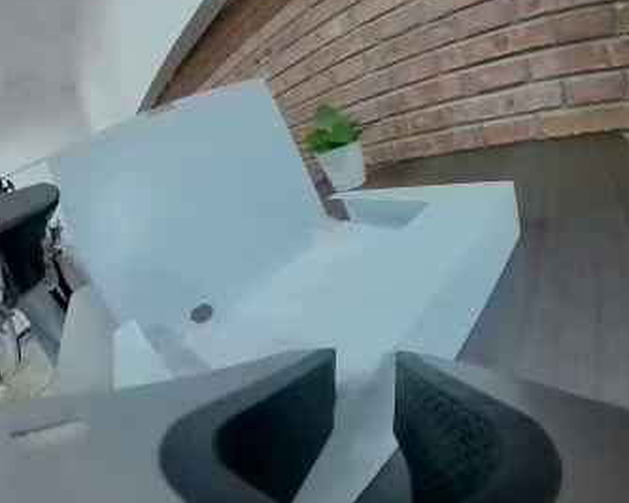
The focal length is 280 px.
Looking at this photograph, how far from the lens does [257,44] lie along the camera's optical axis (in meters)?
0.80

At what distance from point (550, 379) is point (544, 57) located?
0.55 metres

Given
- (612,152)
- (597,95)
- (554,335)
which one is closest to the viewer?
(554,335)

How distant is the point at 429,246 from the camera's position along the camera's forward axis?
0.17 m

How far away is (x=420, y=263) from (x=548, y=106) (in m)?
0.52

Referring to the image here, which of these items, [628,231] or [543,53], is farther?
[543,53]

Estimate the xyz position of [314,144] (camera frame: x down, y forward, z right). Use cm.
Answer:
(-23.4, 59.6, -0.4)

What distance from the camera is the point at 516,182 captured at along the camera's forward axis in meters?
0.33

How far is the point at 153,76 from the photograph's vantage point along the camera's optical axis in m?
1.16

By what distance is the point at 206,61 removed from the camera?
1.04 meters

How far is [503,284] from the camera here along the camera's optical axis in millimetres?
194

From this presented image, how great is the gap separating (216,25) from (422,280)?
1230 millimetres

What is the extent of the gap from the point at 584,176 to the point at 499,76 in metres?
0.30

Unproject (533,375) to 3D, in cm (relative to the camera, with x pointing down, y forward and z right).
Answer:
(7.5, 12.6, 11.9)

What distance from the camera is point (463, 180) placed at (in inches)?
16.25

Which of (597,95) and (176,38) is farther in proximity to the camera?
(176,38)

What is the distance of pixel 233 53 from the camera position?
0.91 m

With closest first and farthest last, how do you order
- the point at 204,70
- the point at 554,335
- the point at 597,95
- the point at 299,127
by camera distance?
the point at 554,335
the point at 597,95
the point at 299,127
the point at 204,70

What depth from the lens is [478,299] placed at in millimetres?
178

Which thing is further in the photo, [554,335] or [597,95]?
[597,95]

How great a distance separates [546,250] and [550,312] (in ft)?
0.25

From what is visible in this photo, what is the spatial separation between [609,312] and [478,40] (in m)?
0.55

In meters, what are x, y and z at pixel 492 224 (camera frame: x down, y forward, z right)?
(-0.017, 0.178, 0.127)
